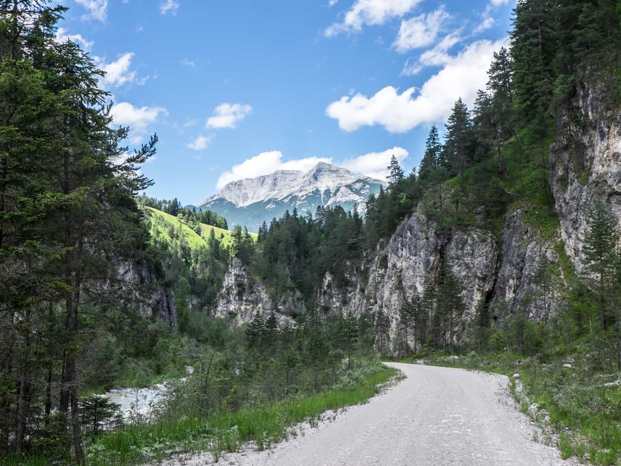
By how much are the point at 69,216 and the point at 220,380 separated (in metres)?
17.6

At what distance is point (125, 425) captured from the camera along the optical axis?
450 inches

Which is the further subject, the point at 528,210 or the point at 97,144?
the point at 528,210

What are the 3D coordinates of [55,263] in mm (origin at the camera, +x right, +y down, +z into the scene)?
(-6757, 821, 9506)

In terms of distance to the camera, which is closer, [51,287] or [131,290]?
[51,287]

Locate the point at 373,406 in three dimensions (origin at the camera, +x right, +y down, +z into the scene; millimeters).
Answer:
(2360, 6457, 13059)

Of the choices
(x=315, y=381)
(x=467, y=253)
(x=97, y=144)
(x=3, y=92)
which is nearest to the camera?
(x=3, y=92)

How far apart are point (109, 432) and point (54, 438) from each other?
3.03 meters

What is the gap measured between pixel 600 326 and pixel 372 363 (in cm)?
1734

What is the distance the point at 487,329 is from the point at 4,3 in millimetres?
52911

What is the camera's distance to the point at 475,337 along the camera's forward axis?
48.6 meters

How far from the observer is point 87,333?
352 inches

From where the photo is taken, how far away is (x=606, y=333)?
1989cm

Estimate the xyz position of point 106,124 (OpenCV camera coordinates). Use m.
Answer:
(-7.16, -3.83, 12.58)

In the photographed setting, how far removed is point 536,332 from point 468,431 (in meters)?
33.5

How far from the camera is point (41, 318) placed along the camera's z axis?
8096 millimetres

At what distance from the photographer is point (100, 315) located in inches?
426

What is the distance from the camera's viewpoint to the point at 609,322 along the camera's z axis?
90.5 feet

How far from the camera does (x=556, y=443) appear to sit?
25.0 feet

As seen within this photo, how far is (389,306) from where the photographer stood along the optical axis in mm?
72583

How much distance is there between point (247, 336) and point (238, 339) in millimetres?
5079

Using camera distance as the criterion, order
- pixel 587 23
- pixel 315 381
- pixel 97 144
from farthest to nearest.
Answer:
pixel 587 23, pixel 315 381, pixel 97 144
